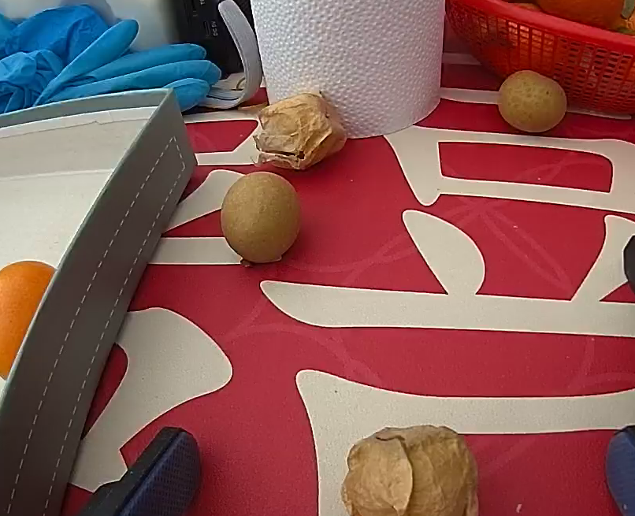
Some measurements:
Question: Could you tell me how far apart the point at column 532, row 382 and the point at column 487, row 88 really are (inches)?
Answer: 6

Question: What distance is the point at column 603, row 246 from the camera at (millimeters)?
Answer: 138

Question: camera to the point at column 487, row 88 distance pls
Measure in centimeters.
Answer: 20

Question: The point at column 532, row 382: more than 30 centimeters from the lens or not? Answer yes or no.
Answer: no

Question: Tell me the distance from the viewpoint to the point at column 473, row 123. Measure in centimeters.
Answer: 19

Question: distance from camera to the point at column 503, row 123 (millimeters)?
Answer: 185

